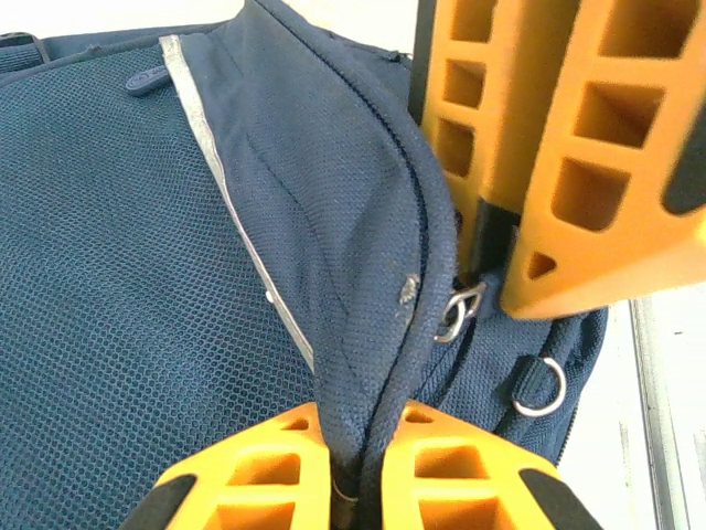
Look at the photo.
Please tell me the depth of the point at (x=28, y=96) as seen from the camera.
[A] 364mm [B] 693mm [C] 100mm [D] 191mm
D

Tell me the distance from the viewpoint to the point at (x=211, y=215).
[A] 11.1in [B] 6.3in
B

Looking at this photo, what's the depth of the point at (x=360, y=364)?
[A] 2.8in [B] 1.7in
A

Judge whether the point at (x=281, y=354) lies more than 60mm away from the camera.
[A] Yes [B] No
A

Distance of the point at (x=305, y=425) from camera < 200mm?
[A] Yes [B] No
A

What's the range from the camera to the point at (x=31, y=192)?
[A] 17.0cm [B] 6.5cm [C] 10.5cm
A

